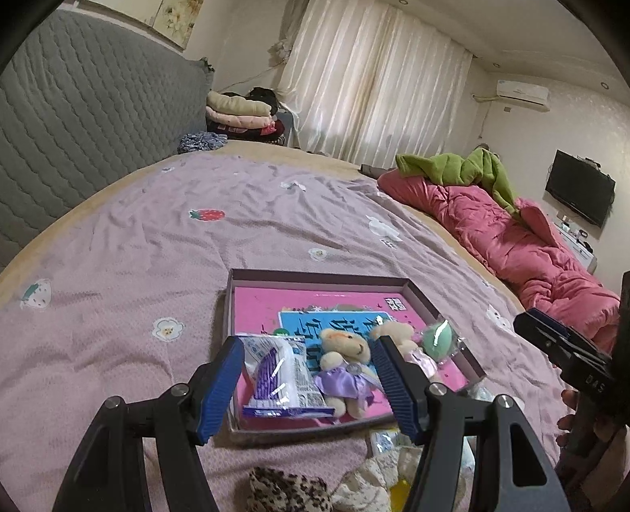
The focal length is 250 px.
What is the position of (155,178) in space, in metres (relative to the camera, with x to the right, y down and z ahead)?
(-0.438, -0.223, 0.561)

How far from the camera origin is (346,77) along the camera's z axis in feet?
7.191

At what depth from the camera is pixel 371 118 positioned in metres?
2.495

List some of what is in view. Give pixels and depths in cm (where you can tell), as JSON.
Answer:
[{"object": "pink quilt", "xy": [515, 244], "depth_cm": 69.3}, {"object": "leopard-print cloth", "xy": [288, 494]}, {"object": "cream cloth", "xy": [366, 485], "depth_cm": 12.9}, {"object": "green garment", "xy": [471, 166], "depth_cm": 94.3}, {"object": "purple dress", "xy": [342, 383], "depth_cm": 20.1}, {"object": "tissue pack", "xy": [278, 376], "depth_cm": 18.6}]

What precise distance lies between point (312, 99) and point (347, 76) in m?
0.493

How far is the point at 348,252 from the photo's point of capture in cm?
48.5

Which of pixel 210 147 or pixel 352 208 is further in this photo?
pixel 210 147

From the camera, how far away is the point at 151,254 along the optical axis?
32.5 cm

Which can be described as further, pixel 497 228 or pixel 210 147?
pixel 210 147

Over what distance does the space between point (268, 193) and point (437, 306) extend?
488 millimetres

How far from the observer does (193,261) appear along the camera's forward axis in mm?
344

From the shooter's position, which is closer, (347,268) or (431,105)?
(347,268)

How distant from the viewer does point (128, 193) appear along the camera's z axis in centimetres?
47.2

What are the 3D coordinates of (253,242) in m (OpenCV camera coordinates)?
(-0.110, -0.025, 0.437)

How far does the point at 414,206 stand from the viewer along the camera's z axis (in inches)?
41.44

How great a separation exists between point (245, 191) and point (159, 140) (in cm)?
61.0

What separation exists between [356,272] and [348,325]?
0.142 m

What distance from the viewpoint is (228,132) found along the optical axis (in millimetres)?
1561
